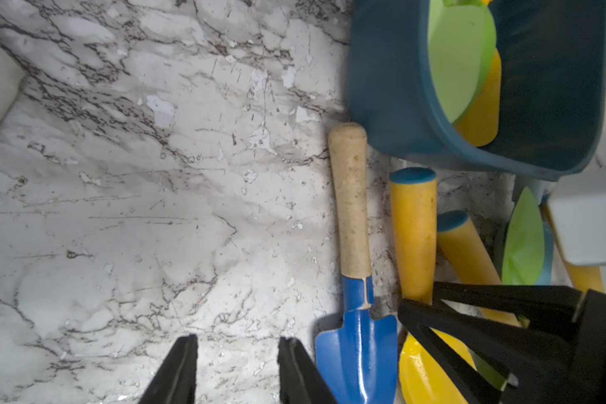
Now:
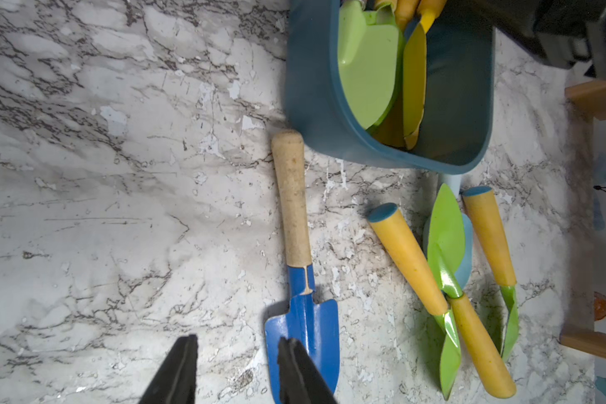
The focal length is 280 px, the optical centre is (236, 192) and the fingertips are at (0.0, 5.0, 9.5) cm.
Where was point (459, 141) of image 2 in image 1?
[553, 139]
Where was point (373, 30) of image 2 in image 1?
[452, 12]
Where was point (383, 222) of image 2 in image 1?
[452, 231]
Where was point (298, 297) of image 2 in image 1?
[354, 311]
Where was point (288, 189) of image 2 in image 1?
[347, 190]
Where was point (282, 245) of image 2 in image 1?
[336, 252]
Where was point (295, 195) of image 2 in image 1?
[356, 197]
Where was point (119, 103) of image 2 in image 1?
[167, 92]
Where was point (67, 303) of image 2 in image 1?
[110, 306]
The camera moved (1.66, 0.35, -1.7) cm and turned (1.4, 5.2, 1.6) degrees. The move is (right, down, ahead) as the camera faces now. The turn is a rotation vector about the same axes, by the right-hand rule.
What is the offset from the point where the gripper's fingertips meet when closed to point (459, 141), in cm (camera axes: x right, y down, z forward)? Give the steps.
Same point in image 1: (553, 139)
Lens distortion: small
Corrected for the turn = (553, 139) rotated by (-1.4, -5.2, -1.6) degrees = (498, 143)
Disparity in x = 498 − 459 = 39 px
Pixels from centre = 498 − 236 = 262 px
Depth = (focal length × move right − pixels from centre × move ahead) / disparity = (280 × 1.66 − 262 × (-1.7)) / 39 = (464.8 − (-445.4)) / 39 = 910.2 / 39 = 23.3 cm
Right of the camera ≈ 18.6 cm
Down from the camera ≈ -4.0 cm
From the fingertips = (right, down, depth) − fingertips = (18.6, -4.0, 23.3) − (0.0, 5.0, 9.5) = (18.6, -9.0, 13.8) cm
Would the fingertips close on that exact spot? no
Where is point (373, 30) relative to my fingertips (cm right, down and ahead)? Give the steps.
Same point in image 1: (452, 12)
Lens distortion: small
Corrected for the turn = (452, 12) rotated by (-1.4, -5.2, -1.6) degrees = (407, 27)
Disparity in x = 407 − 373 = 34 px
Pixels from centre = 407 − 236 = 171 px
Depth = (focal length × move right − pixels from centre × move ahead) / disparity = (280 × 1.66 − 171 × (-1.7)) / 34 = (464.8 − (-290.7)) / 34 = 755.5 / 34 = 22.2 cm
Right of the camera ≈ 10.9 cm
Down from the camera ≈ -12.1 cm
From the fingertips = (right, down, depth) − fingertips = (10.9, -12.1, 22.2) − (0.0, 5.0, 9.5) = (10.9, -17.1, 12.7) cm
Would the fingertips close on that exact spot? no
